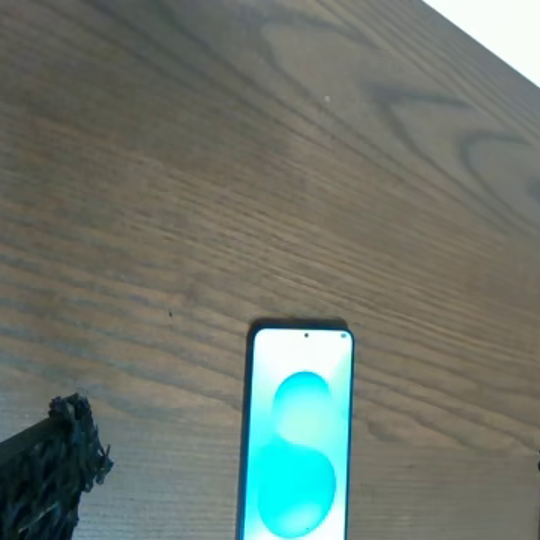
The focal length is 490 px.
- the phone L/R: Left
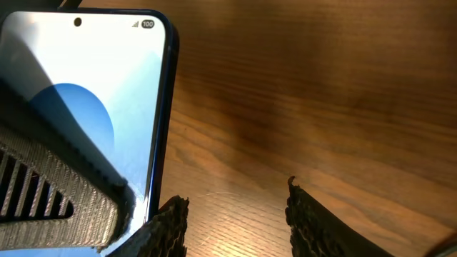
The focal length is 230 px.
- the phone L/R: Left
